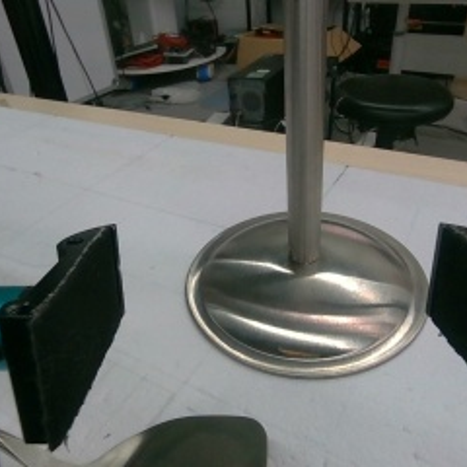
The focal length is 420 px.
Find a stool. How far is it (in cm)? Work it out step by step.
Location: (394, 102)
Endpoints: (337, 111), (448, 111)
Apparent span = 448 - 337 = 111 px
Physical span: about 27.3 cm
Distance from the camera = focal length * physical span / apparent span = 420 * 27.3 / 111 = 103.3 cm
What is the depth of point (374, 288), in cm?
24.3
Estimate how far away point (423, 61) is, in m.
1.748
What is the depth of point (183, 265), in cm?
28.7
